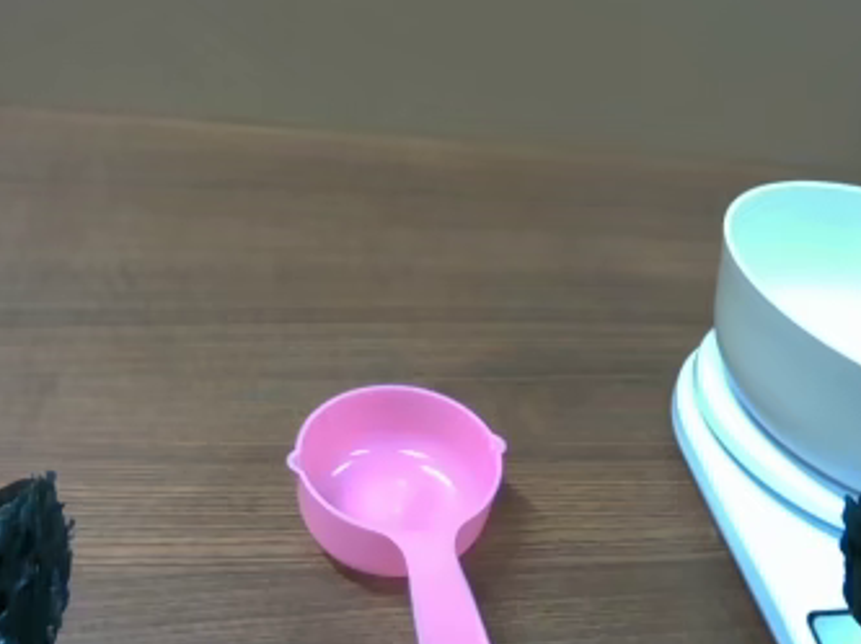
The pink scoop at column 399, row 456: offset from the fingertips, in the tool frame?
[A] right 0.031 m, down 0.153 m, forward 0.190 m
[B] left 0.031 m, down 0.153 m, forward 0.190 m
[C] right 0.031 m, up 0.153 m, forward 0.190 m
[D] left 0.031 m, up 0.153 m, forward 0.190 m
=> B
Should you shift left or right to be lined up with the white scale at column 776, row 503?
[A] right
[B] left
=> A
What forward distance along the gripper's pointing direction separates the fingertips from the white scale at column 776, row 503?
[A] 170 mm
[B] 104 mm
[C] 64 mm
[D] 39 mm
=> A
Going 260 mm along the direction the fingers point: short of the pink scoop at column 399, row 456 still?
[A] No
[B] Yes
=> A
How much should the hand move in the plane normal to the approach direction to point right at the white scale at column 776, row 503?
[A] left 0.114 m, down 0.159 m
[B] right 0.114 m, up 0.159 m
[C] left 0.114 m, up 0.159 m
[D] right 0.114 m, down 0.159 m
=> D
